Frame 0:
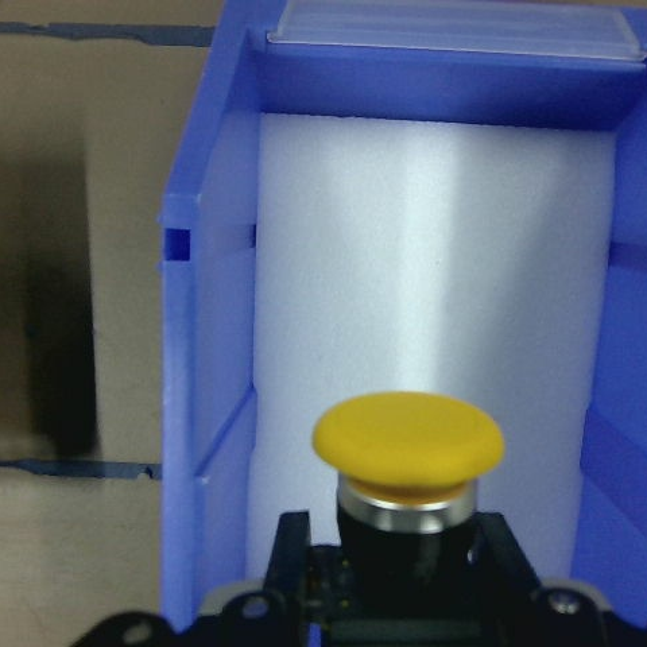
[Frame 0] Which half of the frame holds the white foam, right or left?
right

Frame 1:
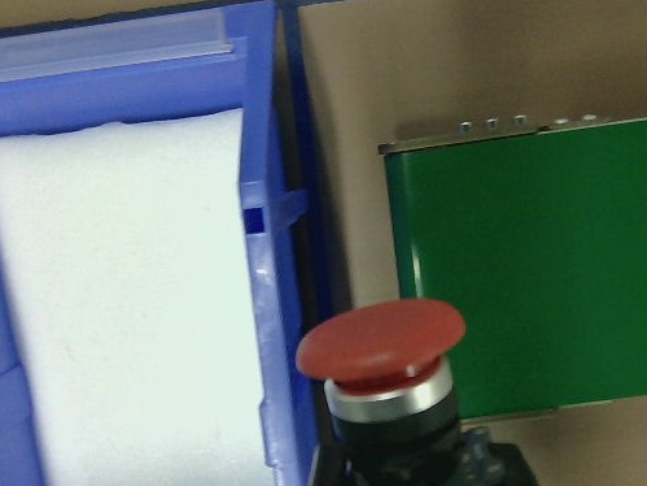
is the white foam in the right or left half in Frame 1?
left

